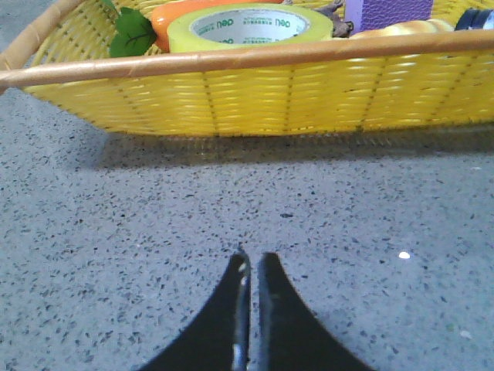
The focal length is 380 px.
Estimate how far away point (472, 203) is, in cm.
19.7
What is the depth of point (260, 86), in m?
0.200
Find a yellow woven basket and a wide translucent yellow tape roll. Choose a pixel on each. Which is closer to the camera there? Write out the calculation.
Yellow woven basket: pixel (255, 96), depth ~ 20.8 cm
Wide translucent yellow tape roll: pixel (251, 26), depth ~ 30.0 cm
Comparison: 20.8 < 30.0
Answer: yellow woven basket
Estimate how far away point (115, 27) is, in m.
0.347
